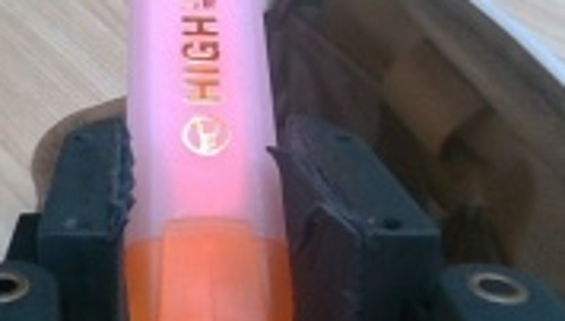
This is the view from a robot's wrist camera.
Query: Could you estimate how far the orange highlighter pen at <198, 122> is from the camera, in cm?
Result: 10cm
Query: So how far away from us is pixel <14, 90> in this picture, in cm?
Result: 29cm
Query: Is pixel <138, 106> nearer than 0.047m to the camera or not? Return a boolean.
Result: false
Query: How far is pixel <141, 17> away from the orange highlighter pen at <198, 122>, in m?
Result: 0.03m
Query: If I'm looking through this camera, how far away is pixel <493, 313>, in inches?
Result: 3in
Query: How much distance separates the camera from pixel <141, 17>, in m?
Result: 0.12m
